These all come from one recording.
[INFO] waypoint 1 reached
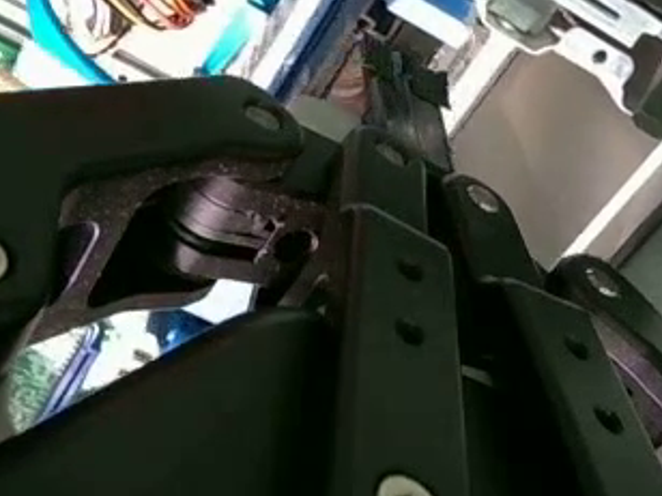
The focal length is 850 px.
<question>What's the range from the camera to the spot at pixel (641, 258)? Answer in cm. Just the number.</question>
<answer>18.4</answer>
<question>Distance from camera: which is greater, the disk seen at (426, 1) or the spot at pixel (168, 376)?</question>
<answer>disk seen at (426, 1)</answer>
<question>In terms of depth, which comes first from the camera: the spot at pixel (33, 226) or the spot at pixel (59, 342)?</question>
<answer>spot at pixel (33, 226)</answer>
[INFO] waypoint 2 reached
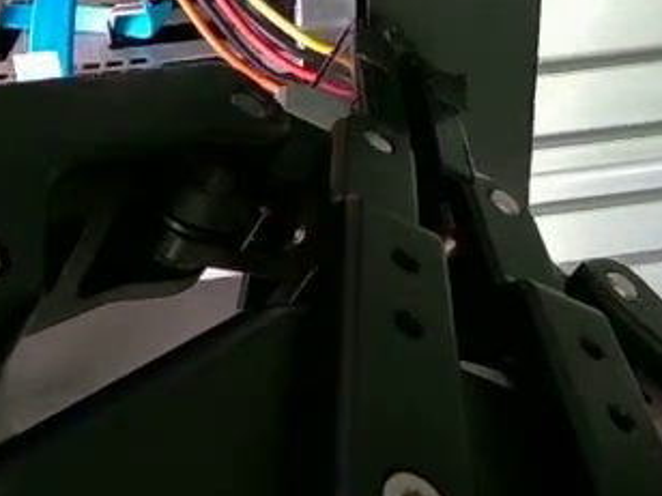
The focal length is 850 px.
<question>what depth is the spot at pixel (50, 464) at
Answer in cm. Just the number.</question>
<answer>6.4</answer>
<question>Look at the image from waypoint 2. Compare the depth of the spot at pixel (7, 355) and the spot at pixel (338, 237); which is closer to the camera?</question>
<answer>spot at pixel (7, 355)</answer>
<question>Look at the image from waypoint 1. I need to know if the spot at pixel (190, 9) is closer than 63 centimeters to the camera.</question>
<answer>Yep</answer>
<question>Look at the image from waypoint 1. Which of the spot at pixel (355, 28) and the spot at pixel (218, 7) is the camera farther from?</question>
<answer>spot at pixel (218, 7)</answer>
